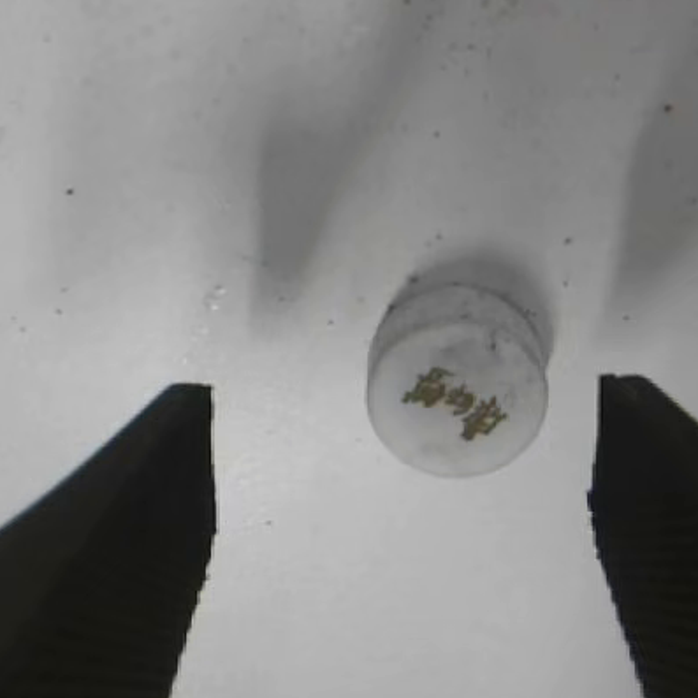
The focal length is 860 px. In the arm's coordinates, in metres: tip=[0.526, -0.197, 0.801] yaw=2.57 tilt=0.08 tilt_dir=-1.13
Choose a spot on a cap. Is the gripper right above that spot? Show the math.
Cap: pixel (458, 380)
Spot straight below the gripper: (410, 401)
Offset right in the image ≈ 0.007 m
Offset up in the image ≈ 0.003 m
Image right, in the arm's axes = (cos(yaw), sin(yaw)) = (cos(2.57), sin(2.57)) = (-0.841, 0.541)
Image up, in the arm's axes = (-sin(yaw), cos(yaw)) = (-0.541, -0.841)
Move = offset right * image right + offset up * image up = 0.007 * (-0.841, 0.541) + 0.003 * (-0.541, -0.841) = (-0.008, 0.001) m
Goal = tip + move = (0.526, -0.197) + (-0.008, 0.001) = (0.518, -0.196) m
Length of the move = sqrt((-0.008)^2 + 0.001^2) = 0.008 m
Lined up (within 0.02 m)? 0.008 < 0.02, so yes
